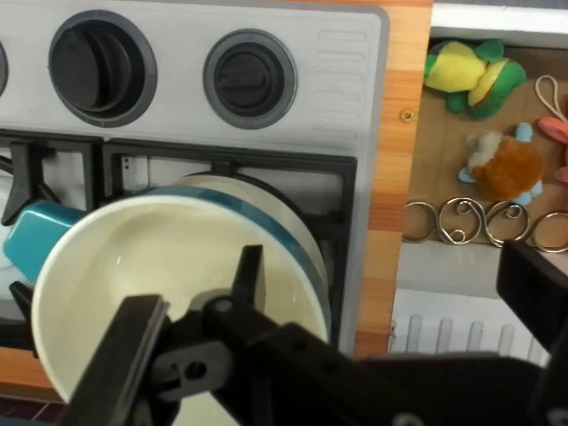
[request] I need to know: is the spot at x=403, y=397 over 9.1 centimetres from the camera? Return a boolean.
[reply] False
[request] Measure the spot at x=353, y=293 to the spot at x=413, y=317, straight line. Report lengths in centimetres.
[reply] 4.5 centimetres.
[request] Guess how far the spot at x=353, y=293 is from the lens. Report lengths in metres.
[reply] 0.257 metres.
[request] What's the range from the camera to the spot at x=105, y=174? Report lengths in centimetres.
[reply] 24.6 centimetres.
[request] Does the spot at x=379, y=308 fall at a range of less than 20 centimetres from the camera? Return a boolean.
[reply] False
